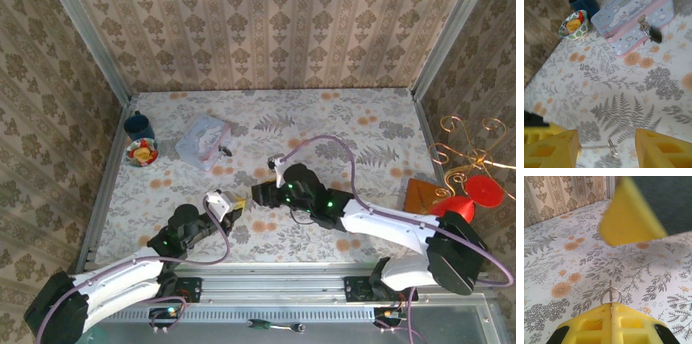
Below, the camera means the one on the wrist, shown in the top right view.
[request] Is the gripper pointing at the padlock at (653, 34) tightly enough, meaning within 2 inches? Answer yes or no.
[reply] No
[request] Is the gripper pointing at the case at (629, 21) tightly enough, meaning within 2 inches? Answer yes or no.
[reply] No
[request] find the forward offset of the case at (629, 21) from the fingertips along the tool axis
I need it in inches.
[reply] 9.9 inches
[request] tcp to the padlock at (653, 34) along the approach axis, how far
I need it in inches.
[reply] 10.2 inches
